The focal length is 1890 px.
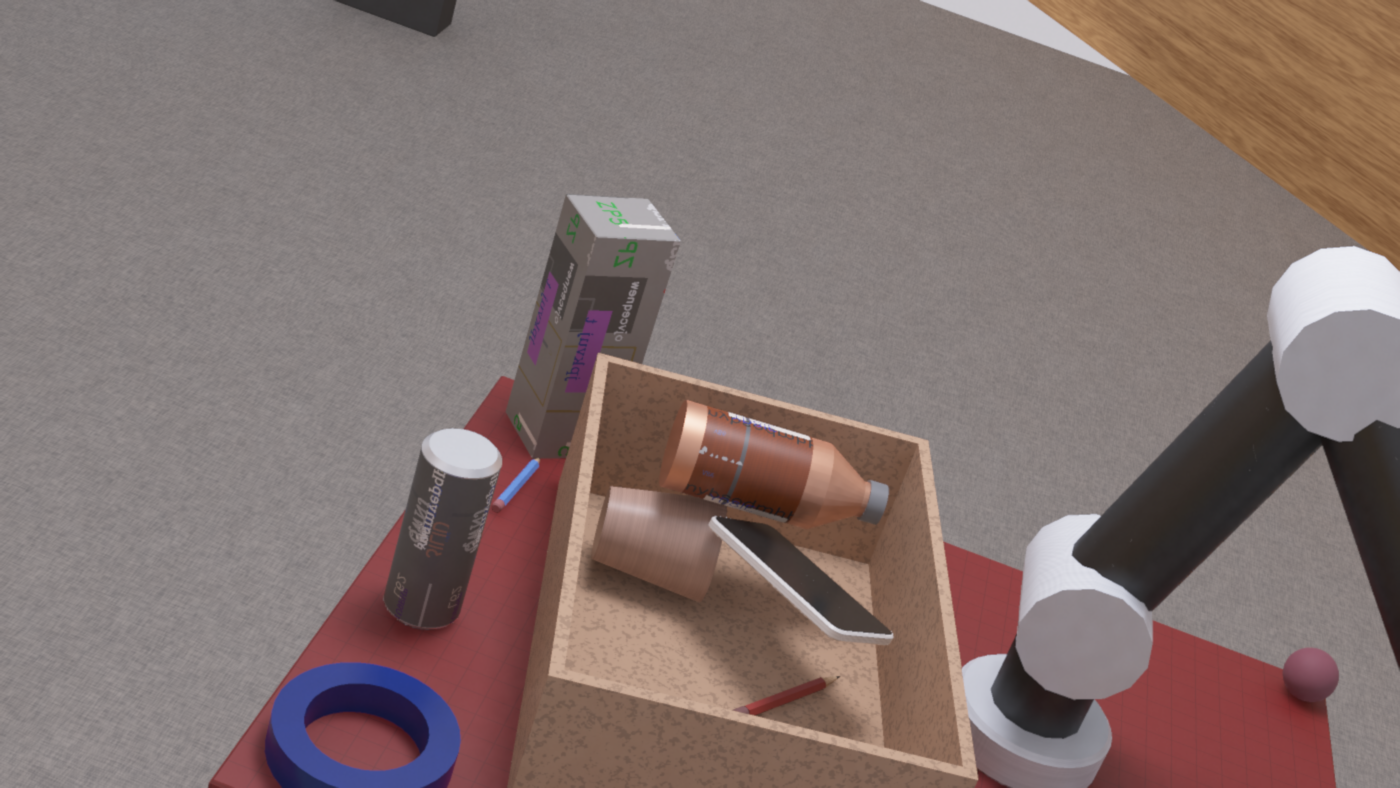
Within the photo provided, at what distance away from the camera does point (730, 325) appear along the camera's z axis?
136.37 inches

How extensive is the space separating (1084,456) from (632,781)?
2429mm

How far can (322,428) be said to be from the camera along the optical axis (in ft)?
9.229

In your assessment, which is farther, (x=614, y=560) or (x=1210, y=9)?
(x=1210, y=9)

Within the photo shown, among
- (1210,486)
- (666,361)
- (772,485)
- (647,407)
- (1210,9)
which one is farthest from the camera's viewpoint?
(1210,9)

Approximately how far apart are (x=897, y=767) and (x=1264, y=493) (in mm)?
302

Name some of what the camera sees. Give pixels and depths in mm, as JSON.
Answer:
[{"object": "box", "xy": [588, 311], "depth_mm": 1417}, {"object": "pencil", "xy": [515, 486], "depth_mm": 1427}]

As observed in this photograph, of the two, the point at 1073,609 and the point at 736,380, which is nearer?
the point at 1073,609

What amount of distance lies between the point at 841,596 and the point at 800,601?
5.4cm

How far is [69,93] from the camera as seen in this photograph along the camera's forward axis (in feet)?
11.466

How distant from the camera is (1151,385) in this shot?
376.0 centimetres

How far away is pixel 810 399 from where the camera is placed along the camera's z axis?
10.872 feet

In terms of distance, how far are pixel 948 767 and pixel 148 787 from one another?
1.289 m

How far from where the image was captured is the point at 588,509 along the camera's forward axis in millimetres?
1437

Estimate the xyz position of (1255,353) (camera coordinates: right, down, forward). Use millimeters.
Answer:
(1192, -87, 4043)

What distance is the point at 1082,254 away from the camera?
423.7 centimetres

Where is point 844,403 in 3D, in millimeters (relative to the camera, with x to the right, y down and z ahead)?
(256, 17, 3337)

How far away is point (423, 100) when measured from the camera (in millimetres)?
3922
